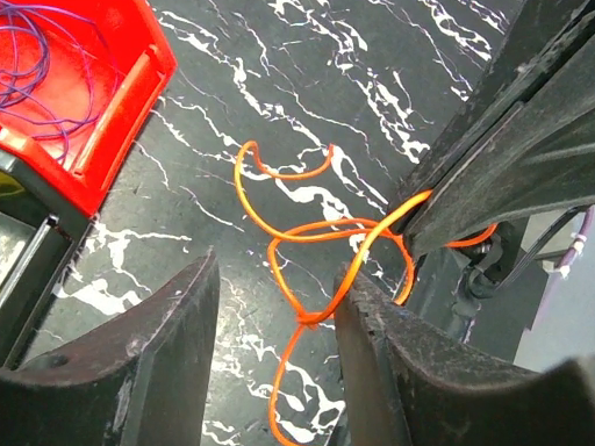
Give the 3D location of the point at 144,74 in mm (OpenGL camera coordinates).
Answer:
(-94, 91, -303)

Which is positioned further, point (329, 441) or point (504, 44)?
point (329, 441)

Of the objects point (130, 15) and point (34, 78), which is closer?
point (130, 15)

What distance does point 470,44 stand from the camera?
516 mm

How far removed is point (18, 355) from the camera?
0.275 m

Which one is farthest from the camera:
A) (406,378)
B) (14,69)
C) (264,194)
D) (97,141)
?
(264,194)

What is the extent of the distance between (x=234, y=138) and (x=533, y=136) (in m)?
0.276

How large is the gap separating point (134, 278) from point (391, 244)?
0.669 ft

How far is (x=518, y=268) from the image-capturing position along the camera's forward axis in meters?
0.426

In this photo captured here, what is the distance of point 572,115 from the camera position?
11.1cm

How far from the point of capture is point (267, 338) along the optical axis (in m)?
0.345

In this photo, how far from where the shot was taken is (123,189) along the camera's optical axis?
12.70 inches

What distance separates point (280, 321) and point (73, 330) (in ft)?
0.441

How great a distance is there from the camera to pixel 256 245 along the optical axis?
14.02 inches

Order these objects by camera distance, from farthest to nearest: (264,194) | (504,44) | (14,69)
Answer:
(264,194)
(14,69)
(504,44)

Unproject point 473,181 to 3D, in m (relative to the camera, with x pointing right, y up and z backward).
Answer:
(0.043, 0.010, -0.123)

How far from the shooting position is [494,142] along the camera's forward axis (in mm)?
119

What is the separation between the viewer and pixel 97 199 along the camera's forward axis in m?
0.279

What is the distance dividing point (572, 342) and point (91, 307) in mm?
430

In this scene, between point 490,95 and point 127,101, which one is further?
point 127,101

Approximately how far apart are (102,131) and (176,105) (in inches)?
3.36

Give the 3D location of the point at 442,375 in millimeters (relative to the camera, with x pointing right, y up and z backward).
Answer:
(19, -20, -67)

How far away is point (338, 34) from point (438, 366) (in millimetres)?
411
